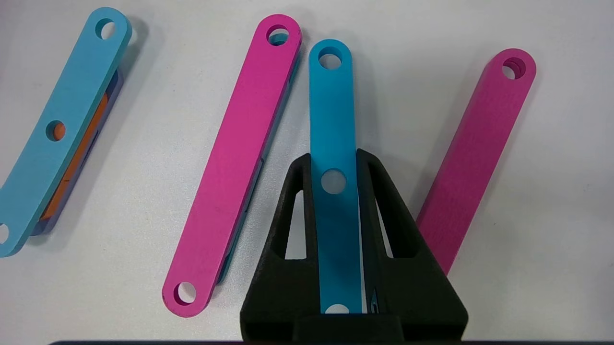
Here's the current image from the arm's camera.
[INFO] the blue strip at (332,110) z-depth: 12.8 cm.
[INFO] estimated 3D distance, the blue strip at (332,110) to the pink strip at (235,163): 4.5 cm.
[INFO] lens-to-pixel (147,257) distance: 14.0 cm.
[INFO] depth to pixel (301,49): 14.1 cm.
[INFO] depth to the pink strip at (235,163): 12.8 cm.
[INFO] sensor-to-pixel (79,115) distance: 13.6 cm.
